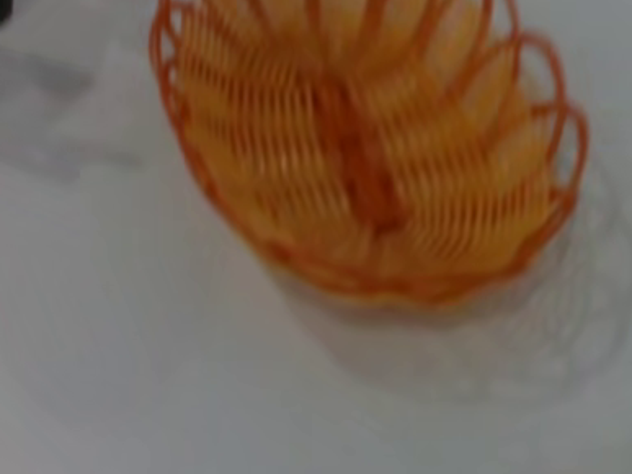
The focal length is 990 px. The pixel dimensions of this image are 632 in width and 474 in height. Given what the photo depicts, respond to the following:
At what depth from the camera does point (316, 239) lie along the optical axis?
31.7 centimetres

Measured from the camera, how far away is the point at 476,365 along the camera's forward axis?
0.963ft

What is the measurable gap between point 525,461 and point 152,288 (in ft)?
0.413

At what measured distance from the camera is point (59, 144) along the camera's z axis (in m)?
0.356

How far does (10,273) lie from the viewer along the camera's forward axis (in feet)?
1.057

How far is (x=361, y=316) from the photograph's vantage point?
30.6cm

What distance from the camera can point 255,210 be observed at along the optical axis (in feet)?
1.053

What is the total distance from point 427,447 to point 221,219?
0.105 meters

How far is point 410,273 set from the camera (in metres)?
0.305

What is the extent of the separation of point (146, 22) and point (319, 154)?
0.350 feet

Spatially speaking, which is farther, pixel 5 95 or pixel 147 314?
pixel 5 95

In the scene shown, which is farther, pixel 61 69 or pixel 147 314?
pixel 61 69

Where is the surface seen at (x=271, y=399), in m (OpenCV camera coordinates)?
(-0.013, 0.048, 0.290)

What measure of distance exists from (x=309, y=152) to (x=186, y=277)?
6.1cm

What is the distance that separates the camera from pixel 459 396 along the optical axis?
0.288 meters

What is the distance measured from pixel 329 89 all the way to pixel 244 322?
98 millimetres

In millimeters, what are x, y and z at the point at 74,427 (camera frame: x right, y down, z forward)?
(-70, 55, 288)

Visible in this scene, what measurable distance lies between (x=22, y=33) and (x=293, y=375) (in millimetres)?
193

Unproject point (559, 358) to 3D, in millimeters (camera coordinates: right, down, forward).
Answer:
(72, 36, 294)

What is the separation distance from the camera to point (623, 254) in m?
0.315

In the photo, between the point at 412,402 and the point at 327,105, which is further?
the point at 327,105
